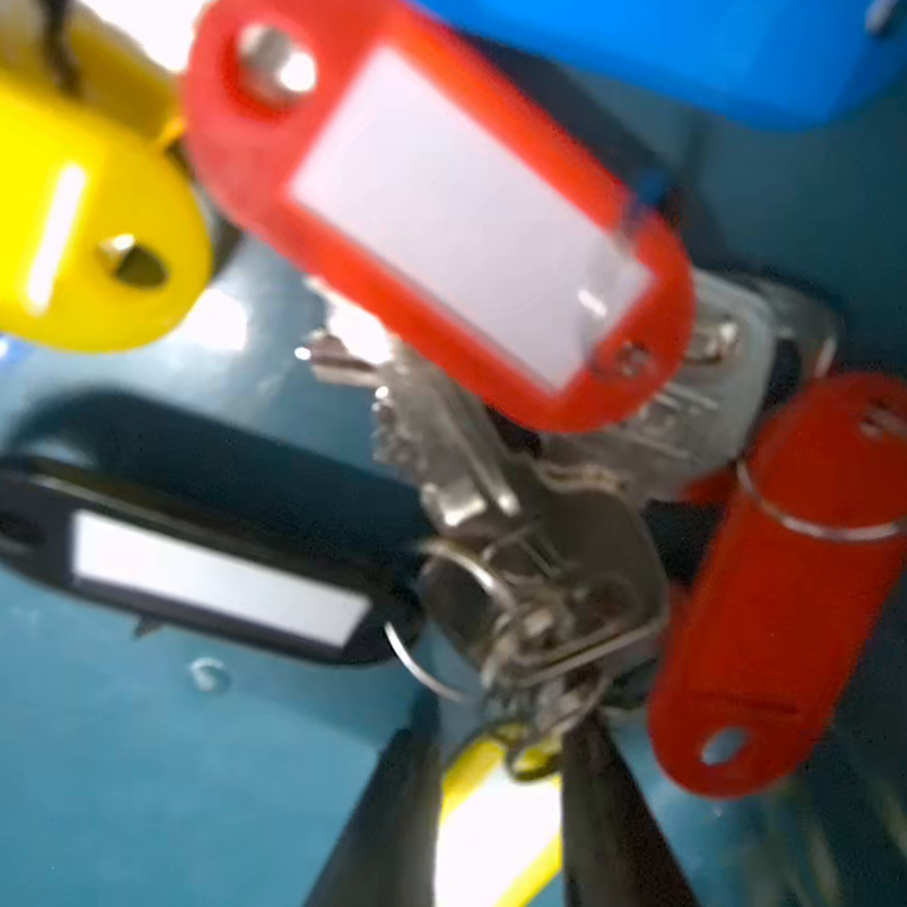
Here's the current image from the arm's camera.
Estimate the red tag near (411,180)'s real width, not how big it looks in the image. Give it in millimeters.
Looks like 20 mm.
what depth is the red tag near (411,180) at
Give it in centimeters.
It's about 5.6 cm away.
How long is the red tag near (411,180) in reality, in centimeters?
It measures roughly 4.5 cm.
